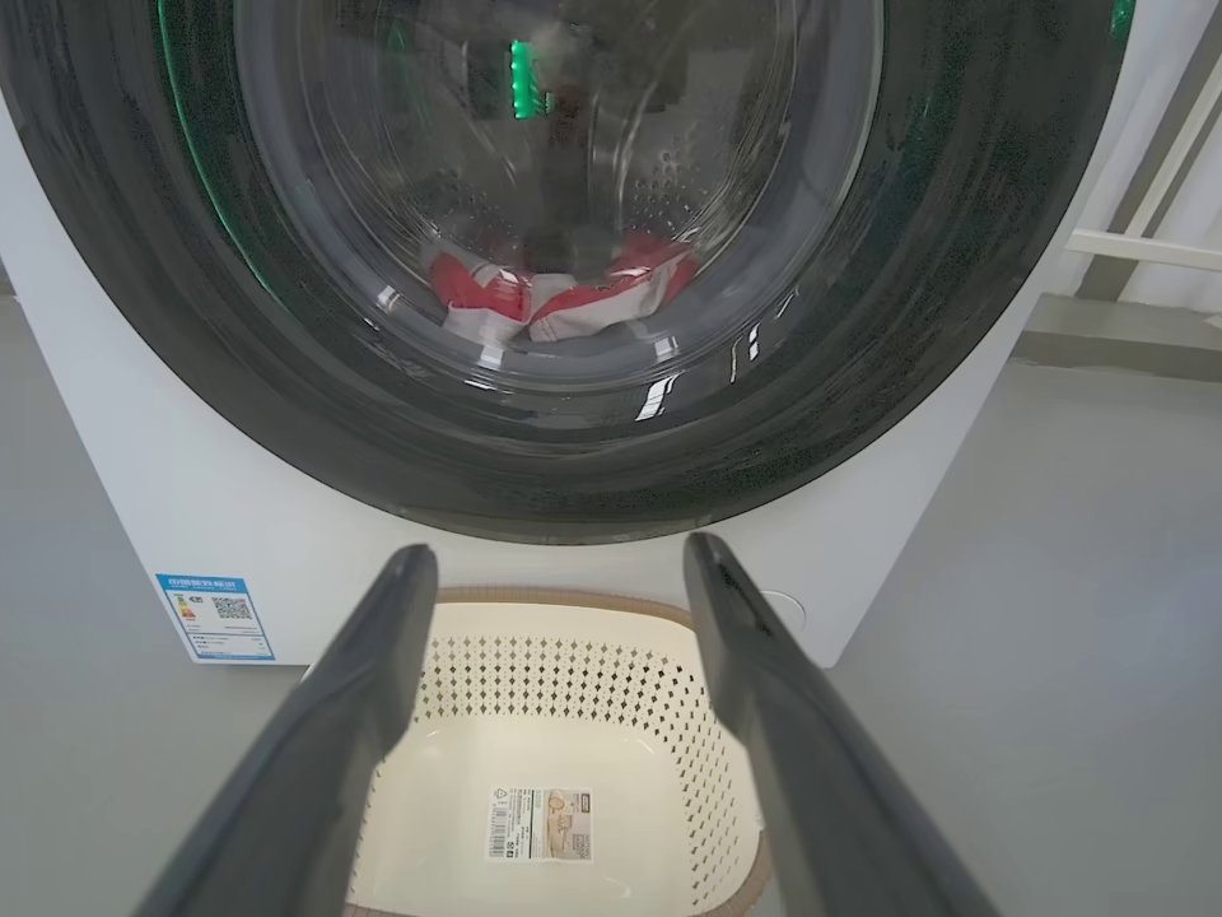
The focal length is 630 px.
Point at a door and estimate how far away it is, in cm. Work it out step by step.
Location: (147, 317)
Edges: (93, 272), (1030, 272)
Size in pixels = 1030 - 93 = 937 px
Real size ≈ 44.4 cm
Distance = focal length · real size / size in pixels = 630 · 44.4 / 937 = 29.9 cm
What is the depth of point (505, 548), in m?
0.446
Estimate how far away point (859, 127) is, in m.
0.293
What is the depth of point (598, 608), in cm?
46.2
